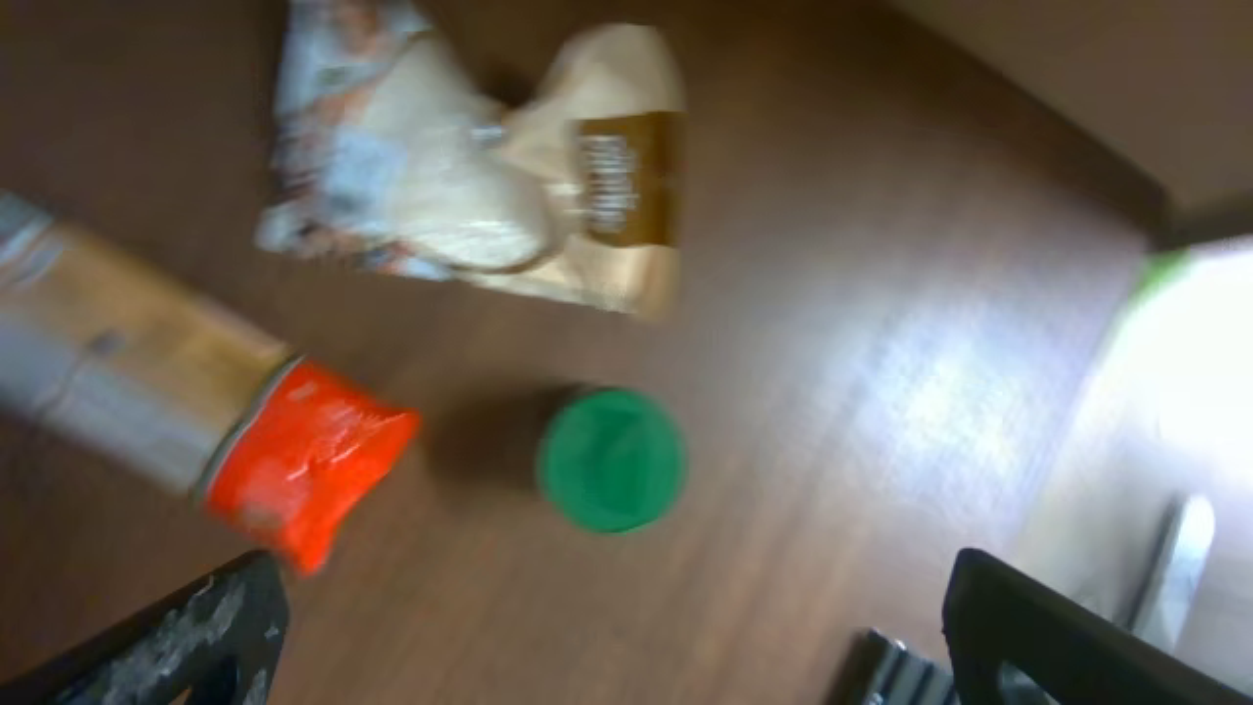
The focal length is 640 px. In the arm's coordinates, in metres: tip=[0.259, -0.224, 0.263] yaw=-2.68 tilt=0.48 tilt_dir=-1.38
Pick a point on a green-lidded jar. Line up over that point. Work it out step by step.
Green-lidded jar: at (611, 459)
Where the gripper would land: (563, 443)
Gap right in the image ~ 0.022 m
Gap up in the image ~ -0.007 m
Image right, in the arm's axes = (cos(yaw), sin(yaw)) = (cos(-2.68), sin(-2.68)) = (-0.895, -0.445)
Image up, in the arm's axes = (-sin(yaw), cos(yaw)) = (0.445, -0.895)
Move = gap right * image right + gap up * image up = 0.022 * (-0.895, -0.445) + (-0.007) * (0.445, -0.895) = (-0.023, -0.004) m
New position = tip + move = (0.259, -0.224) + (-0.023, -0.004) = (0.236, -0.228) m
Distance to move = sqrt((-0.023)**2 + (-0.004)**2) = 0.023 m
Lined up before moving (within 0.02 m)? 0.023 >= 0.02, so no
